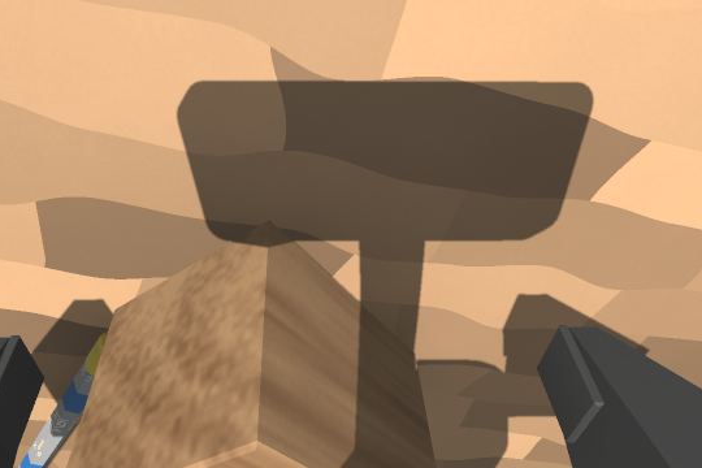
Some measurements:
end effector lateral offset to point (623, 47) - 0.056 m to the right
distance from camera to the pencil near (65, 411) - 0.156 m
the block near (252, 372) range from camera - 0.088 m
